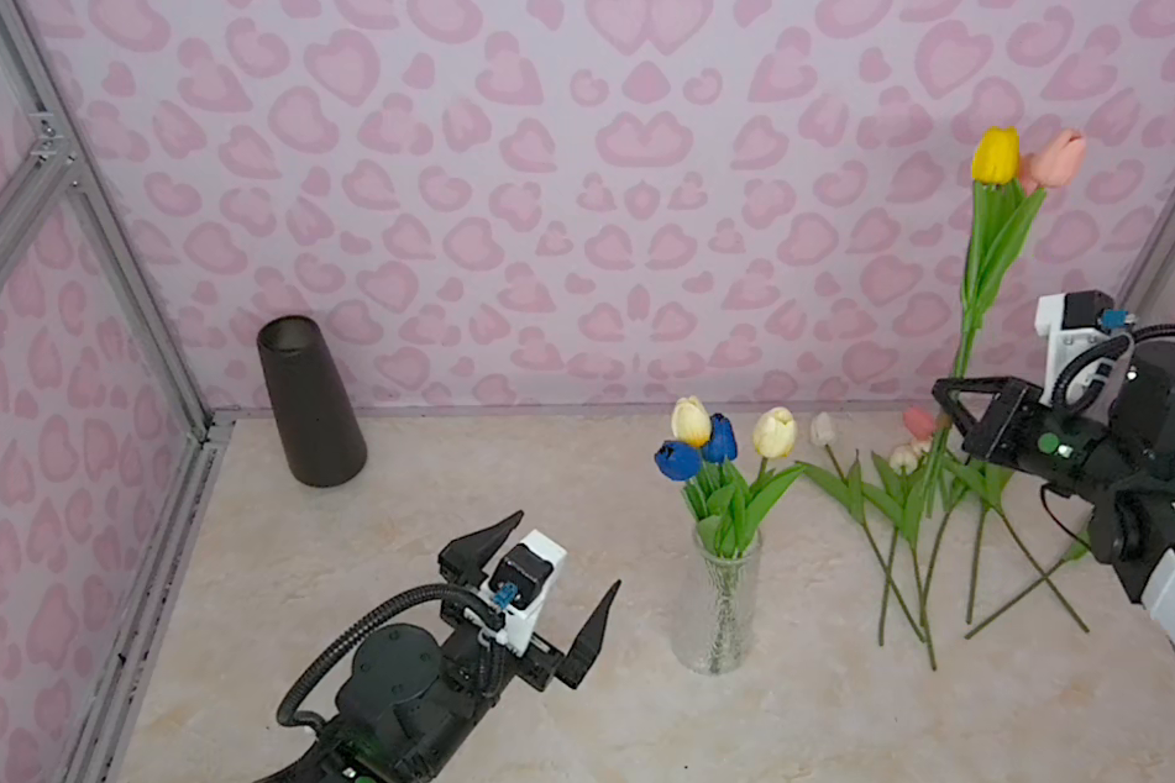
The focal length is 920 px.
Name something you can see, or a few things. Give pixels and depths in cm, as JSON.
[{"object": "aluminium frame diagonal bar", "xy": [46, 180], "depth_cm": 88.6}, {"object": "black cone vase", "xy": [326, 446], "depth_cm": 111.9}]
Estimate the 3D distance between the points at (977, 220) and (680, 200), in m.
0.36
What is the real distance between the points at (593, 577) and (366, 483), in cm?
31.3
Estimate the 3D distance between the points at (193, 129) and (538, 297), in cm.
41.0
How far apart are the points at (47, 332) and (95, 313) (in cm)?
9.7
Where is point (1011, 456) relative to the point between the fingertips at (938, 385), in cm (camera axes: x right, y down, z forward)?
2.8, 6.4, -7.9
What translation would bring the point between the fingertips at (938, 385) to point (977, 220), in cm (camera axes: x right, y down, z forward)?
1.7, -13.2, -4.3
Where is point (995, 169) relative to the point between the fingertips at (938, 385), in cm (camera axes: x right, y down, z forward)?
2.3, -16.7, -6.2
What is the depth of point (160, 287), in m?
1.10
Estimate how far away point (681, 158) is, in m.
0.99
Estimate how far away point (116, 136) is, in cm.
95.5
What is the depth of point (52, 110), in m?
0.91
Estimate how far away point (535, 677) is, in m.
0.70
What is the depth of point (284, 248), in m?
1.07
